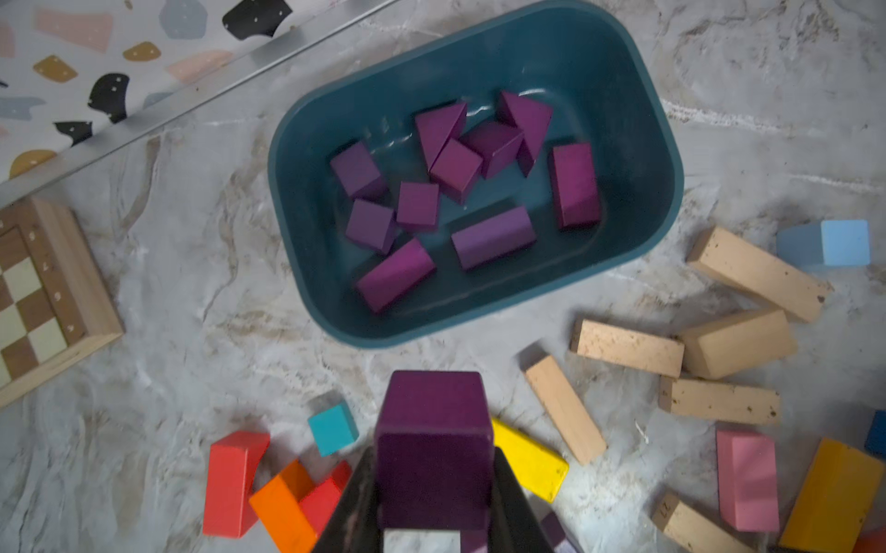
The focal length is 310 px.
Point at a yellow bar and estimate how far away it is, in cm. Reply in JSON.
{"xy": [540, 467], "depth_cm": 22.4}
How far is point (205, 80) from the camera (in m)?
0.299
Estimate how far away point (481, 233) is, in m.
0.232
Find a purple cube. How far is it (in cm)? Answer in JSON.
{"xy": [435, 425], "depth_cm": 7.7}
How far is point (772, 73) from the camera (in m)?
0.251
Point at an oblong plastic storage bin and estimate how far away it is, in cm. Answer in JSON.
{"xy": [558, 52], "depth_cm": 21.8}
